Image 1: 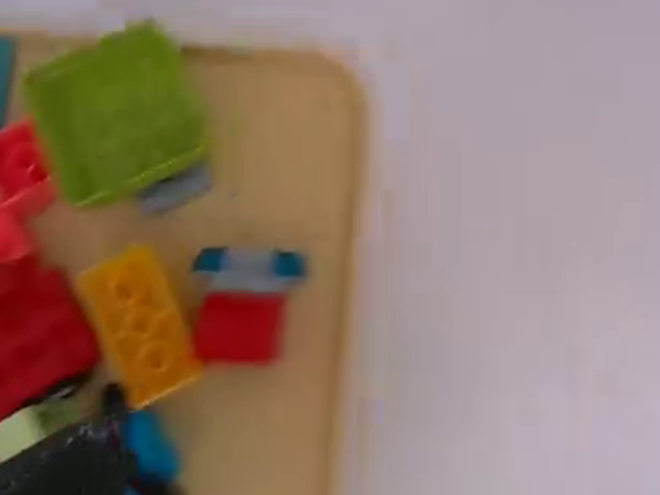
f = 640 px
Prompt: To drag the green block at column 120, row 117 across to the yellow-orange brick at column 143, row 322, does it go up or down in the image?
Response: down

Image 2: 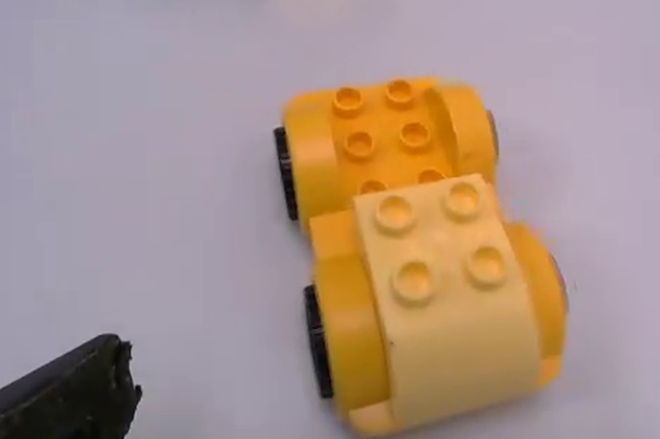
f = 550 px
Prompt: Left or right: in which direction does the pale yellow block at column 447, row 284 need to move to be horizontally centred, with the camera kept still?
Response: left

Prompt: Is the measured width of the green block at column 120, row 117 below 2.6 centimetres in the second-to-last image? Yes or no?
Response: no

